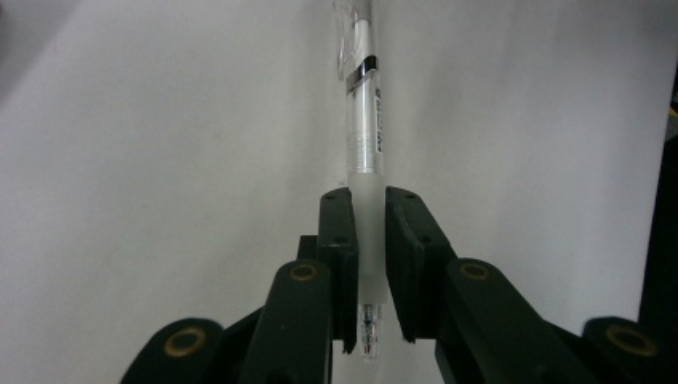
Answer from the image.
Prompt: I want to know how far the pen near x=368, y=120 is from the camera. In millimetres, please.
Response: Approximately 93 millimetres.

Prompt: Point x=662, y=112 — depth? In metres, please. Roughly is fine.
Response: It's about 0.17 metres away.

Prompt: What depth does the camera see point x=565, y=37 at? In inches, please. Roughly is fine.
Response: Roughly 7 inches from the viewpoint.

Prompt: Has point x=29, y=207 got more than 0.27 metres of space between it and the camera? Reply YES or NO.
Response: NO

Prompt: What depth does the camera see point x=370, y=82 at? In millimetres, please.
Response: Around 96 millimetres.

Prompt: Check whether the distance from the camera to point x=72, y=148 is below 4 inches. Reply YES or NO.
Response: NO

